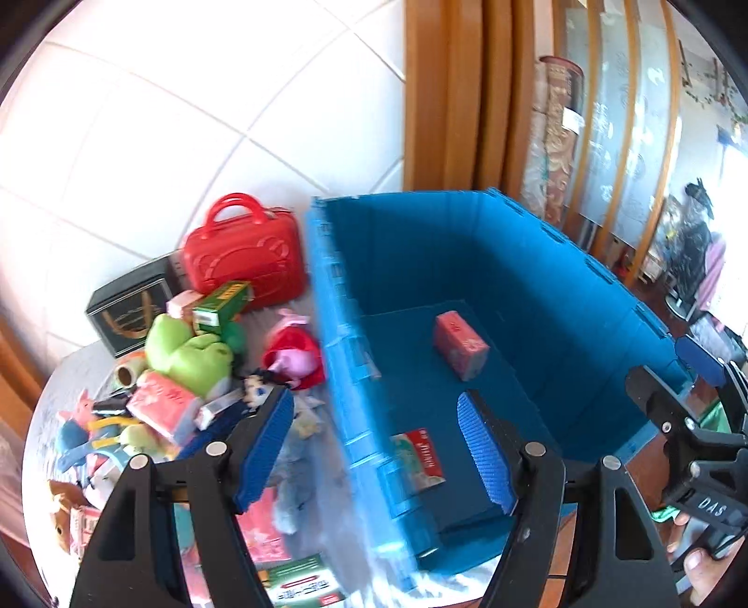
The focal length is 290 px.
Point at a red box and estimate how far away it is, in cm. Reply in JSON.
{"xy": [461, 346], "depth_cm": 50.7}
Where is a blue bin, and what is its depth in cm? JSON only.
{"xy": [337, 356], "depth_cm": 23.6}
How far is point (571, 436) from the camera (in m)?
0.379
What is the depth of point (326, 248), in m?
0.342
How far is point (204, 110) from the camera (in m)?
0.469
